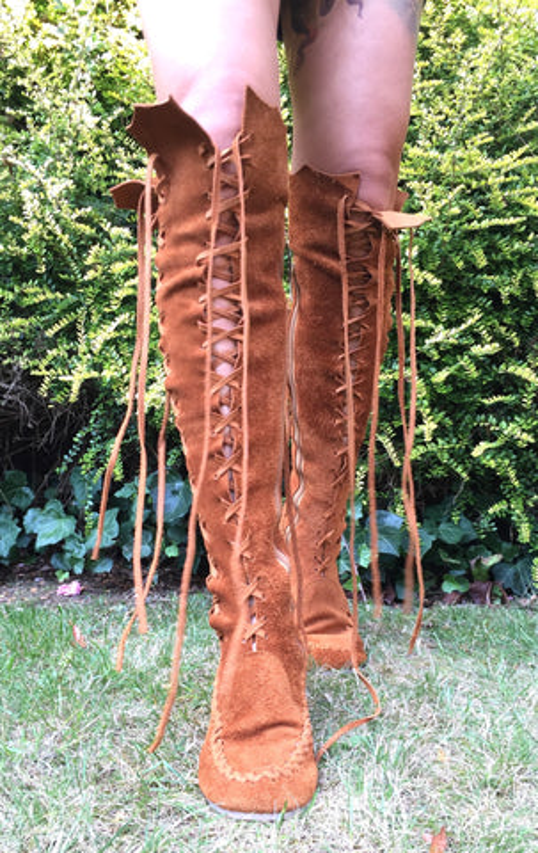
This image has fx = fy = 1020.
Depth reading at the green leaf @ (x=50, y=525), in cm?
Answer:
About 121.5 centimeters
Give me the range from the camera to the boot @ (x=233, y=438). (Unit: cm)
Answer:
About 72.3 centimeters
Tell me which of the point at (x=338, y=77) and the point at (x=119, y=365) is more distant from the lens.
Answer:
The point at (x=119, y=365)
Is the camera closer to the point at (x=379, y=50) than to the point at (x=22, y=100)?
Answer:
Yes
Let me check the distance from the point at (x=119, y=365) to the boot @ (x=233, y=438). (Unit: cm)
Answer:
About 43.6 centimeters
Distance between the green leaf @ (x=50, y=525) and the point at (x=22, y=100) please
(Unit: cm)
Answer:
About 51.8 centimeters
